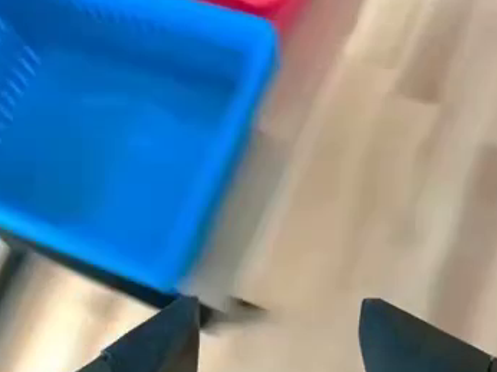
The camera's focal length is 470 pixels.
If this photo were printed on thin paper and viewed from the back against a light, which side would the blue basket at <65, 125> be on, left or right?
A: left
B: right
B
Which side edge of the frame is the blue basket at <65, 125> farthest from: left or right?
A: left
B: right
B
